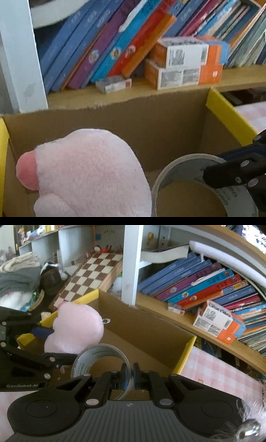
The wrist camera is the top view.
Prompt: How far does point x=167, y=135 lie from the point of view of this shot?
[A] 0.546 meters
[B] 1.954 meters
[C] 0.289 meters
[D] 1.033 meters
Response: [C]

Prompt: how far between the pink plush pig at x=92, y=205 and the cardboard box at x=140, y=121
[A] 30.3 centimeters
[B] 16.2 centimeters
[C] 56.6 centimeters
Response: [B]

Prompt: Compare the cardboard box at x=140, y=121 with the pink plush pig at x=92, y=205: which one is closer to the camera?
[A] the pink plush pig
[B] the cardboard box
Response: [A]

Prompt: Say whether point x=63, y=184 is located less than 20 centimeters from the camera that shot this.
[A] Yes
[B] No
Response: [A]

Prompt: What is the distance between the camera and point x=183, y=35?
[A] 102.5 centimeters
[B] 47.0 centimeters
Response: [B]

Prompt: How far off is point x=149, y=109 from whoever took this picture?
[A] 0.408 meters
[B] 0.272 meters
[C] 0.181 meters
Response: [B]

